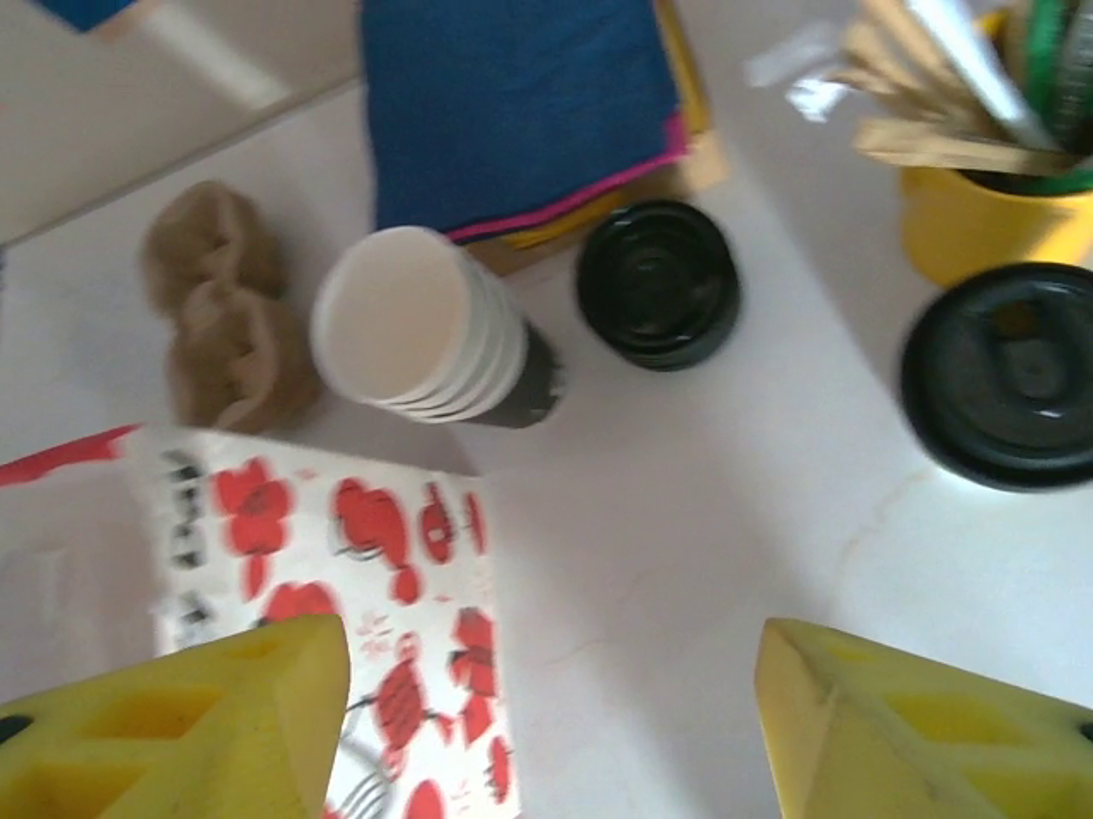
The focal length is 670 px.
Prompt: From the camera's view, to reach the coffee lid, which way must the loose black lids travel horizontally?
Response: right

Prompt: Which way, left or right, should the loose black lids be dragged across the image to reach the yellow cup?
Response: right

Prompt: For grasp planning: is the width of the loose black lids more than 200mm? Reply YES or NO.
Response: NO.

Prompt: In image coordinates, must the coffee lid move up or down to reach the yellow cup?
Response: up

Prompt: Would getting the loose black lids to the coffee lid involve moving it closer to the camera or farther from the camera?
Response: closer

